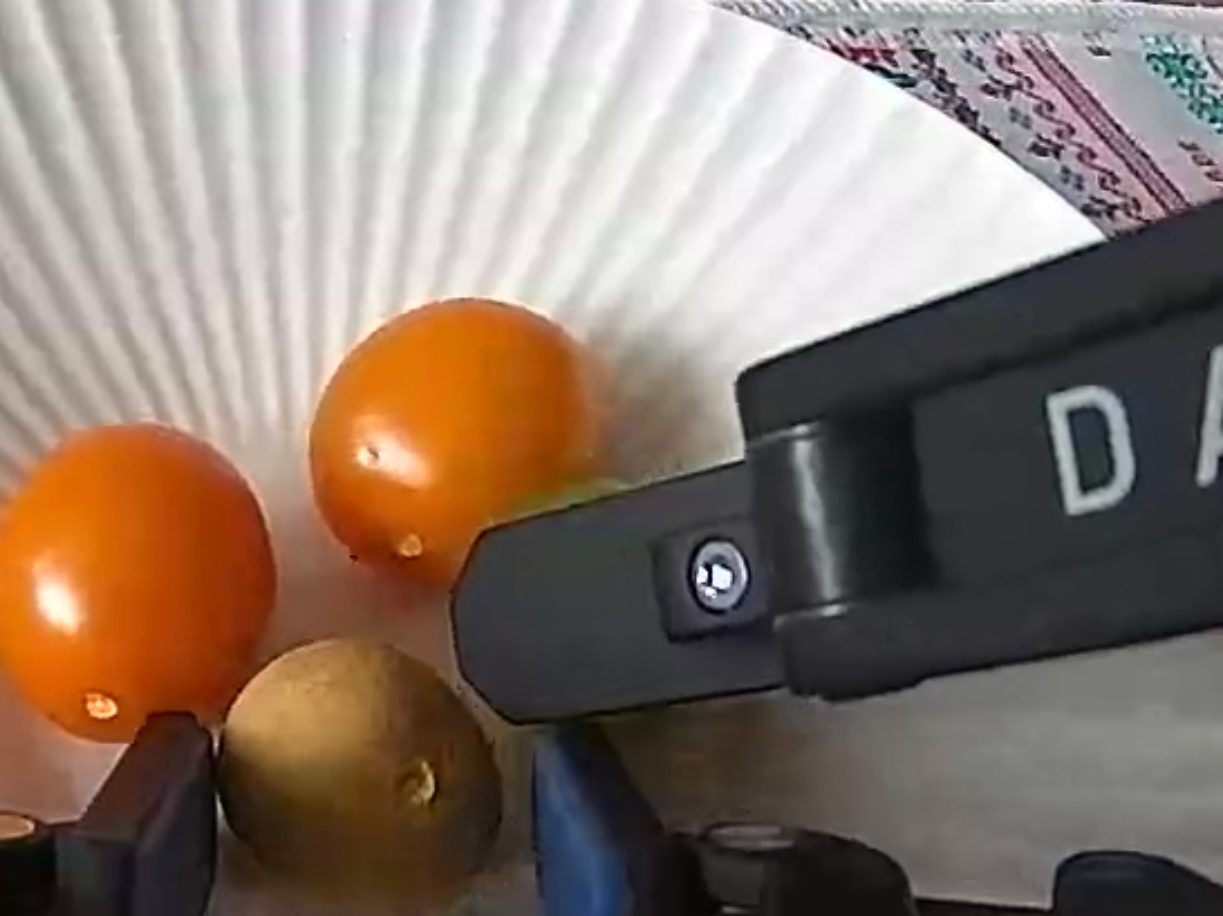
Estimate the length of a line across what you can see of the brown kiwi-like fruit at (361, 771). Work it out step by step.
Actual span ≈ 2.3 cm
Opposite edges: (361, 641), (361, 899)
Apparent span = 899 - 641 = 258 px
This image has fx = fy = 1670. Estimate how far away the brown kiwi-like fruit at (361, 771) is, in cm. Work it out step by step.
Distance = focal length × actual span / apparent span = 1670 × 2.3 / 258 = 14.9 cm
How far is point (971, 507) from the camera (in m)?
0.073
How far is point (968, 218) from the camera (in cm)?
20.8
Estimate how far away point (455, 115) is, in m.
0.229
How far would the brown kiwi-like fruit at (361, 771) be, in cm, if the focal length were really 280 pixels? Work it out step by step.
Distance = focal length × actual span / apparent span = 280 × 2.3 / 258 = 2.5 cm
